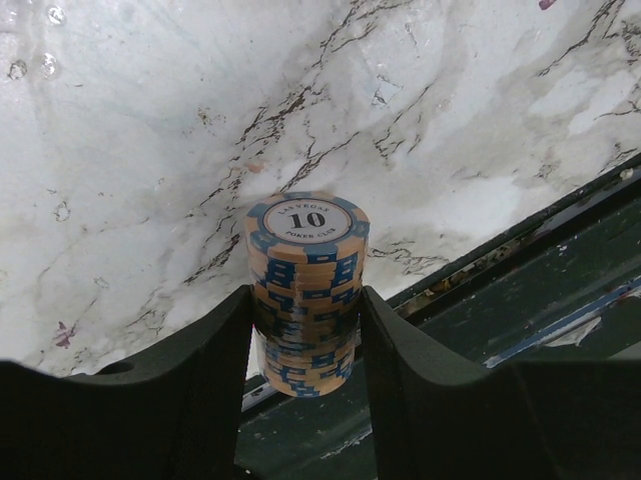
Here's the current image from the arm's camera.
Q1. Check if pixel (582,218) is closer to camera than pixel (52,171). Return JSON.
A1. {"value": false}

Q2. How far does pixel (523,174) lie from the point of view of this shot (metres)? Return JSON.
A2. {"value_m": 0.160}

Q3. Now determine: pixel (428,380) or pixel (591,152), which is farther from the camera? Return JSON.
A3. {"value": "pixel (591,152)"}

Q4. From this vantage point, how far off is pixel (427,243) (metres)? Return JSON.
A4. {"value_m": 0.170}

